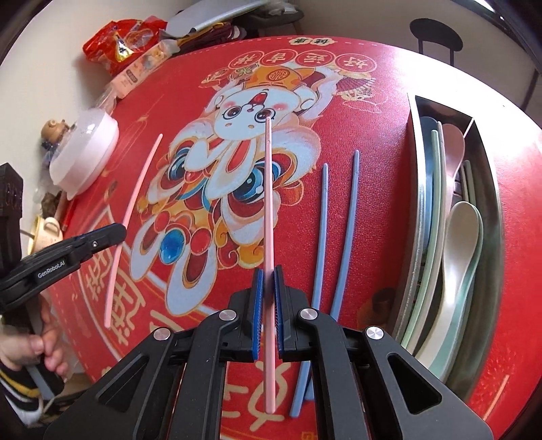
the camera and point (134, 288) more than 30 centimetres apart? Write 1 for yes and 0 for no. 0
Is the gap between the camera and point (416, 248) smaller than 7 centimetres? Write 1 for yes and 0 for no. 0
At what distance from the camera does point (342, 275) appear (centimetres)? 15.0 centimetres.
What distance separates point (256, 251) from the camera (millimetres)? Approximately 180 millimetres.
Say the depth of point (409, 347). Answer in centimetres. Close to 10.9 centimetres.
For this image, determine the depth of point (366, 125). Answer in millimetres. 198 millimetres.
